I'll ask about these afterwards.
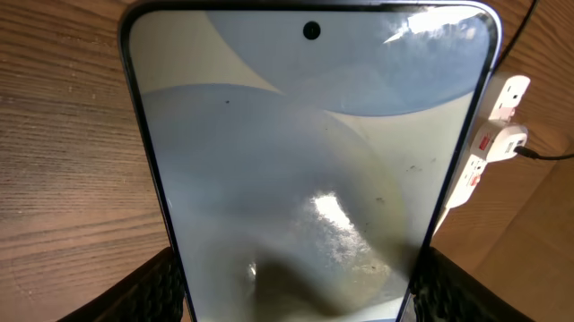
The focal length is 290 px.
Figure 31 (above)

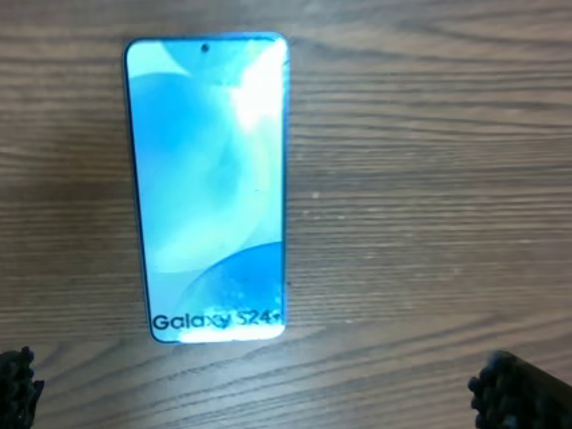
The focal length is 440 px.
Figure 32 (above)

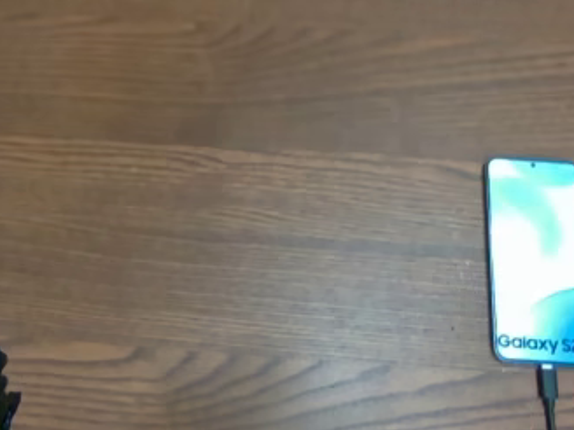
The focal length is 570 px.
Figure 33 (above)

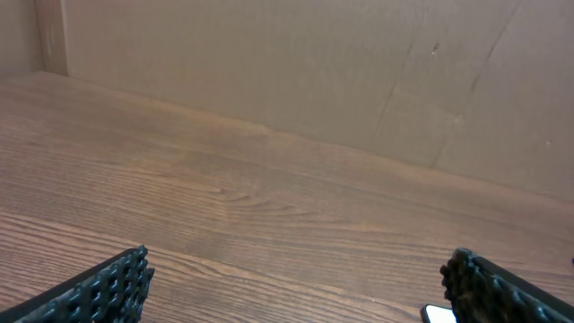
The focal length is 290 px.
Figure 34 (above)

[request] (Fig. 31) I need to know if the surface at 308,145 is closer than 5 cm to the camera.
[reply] No
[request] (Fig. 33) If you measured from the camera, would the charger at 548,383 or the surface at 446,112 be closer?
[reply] The charger at 548,383
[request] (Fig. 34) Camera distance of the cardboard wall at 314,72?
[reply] Approx. 56.8 cm
